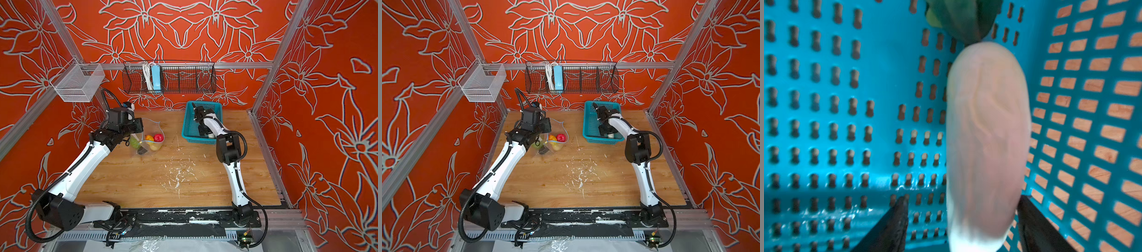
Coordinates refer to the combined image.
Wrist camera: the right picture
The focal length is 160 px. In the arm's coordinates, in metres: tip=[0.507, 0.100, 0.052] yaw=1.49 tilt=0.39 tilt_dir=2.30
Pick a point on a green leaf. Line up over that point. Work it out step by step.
Green leaf: at (962, 9)
Where the gripper would land: (961, 203)
Offset right in the image ~ 0.003 m
Offset up in the image ~ 0.102 m
Image right, in the arm's axes = (cos(yaw), sin(yaw)) = (cos(1.49), sin(1.49)) = (0.081, 0.997)
Image up, in the arm's axes = (-sin(yaw), cos(yaw)) = (-0.997, 0.081)
Move = offset right * image right + offset up * image up = 0.003 * (0.081, 0.997) + 0.102 * (-0.997, 0.081) = (-0.101, 0.011) m
Target = tip + move = (0.507, 0.100) + (-0.101, 0.011) = (0.406, 0.111) m
Length of the move = sqrt((-0.101)**2 + 0.011**2) = 0.102 m
Lined up to begin with (within 0.02 m)? 0.102 >= 0.02, so no
